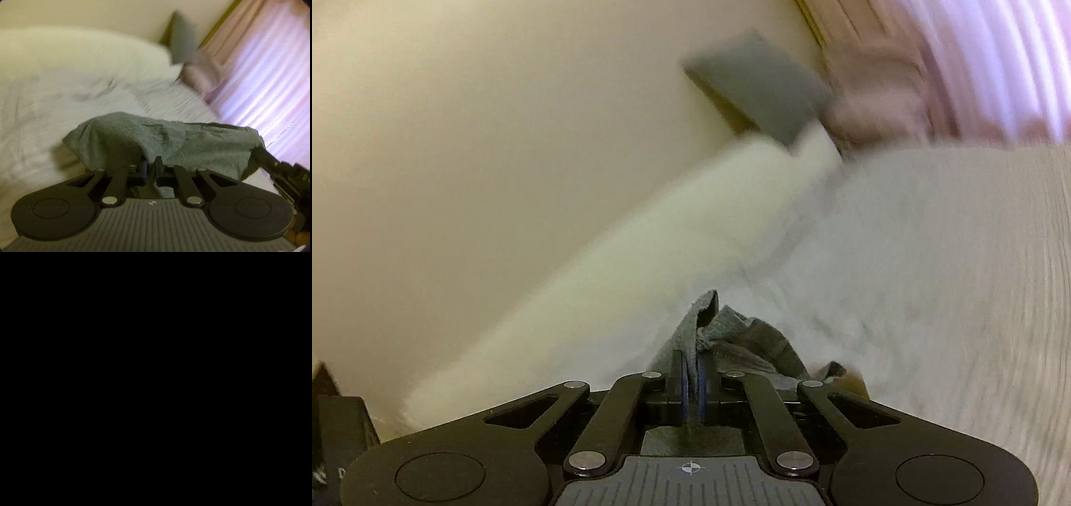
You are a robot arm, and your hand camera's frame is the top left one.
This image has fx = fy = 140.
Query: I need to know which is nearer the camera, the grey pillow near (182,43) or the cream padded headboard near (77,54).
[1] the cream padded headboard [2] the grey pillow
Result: 1
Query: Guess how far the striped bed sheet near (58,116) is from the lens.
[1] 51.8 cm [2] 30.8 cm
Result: 2
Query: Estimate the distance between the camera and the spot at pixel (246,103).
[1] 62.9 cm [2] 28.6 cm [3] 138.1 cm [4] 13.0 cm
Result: 3
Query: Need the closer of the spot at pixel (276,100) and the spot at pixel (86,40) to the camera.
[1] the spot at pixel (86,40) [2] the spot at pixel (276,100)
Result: 1
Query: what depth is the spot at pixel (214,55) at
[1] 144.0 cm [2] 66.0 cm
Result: 1
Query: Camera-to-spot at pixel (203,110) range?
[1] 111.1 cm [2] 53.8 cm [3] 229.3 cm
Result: 1
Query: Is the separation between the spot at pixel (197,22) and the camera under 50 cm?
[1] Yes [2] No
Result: 2
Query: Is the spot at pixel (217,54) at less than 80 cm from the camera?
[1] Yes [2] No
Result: 2
